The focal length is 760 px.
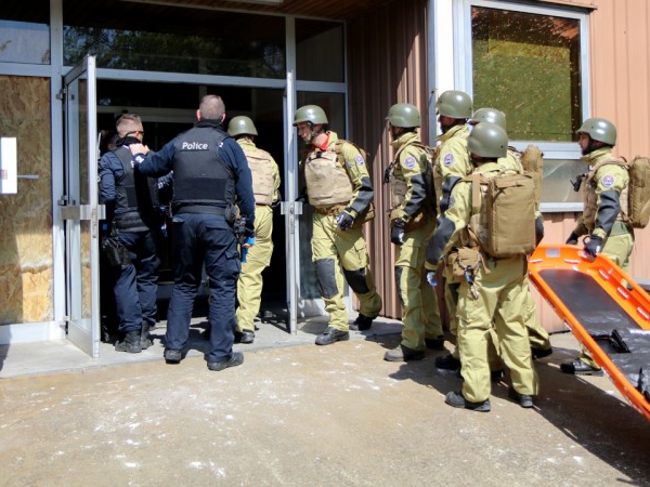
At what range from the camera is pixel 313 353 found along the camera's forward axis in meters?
6.50

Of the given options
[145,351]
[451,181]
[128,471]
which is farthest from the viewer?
[145,351]

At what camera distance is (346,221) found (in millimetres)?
6530

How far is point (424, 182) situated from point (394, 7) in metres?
2.38

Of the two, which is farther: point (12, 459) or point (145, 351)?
point (145, 351)

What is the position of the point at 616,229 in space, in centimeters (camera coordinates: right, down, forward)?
(242, -11, 616)

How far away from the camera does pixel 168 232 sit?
23.7ft

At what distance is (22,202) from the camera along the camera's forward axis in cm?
701

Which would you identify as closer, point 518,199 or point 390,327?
point 518,199

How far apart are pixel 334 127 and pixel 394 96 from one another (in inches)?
37.3

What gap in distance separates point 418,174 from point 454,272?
1.34 metres

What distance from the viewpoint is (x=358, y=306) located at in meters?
8.24

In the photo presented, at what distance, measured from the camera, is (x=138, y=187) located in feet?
21.1

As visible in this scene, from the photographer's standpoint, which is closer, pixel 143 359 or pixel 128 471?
pixel 128 471

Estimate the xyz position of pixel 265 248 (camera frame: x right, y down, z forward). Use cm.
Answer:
(-55, 5, 704)

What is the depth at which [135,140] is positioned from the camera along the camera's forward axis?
6.57 metres

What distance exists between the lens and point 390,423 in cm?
487

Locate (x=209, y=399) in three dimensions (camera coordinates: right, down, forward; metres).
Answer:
(-0.79, 1.08, 5.23)

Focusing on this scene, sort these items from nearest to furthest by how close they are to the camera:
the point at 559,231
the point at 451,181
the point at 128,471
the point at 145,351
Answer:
the point at 128,471, the point at 451,181, the point at 145,351, the point at 559,231

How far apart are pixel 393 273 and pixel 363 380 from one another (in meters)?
2.11

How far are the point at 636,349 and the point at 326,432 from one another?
2.01 m

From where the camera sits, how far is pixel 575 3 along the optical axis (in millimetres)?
7809

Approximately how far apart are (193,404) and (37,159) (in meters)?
3.18
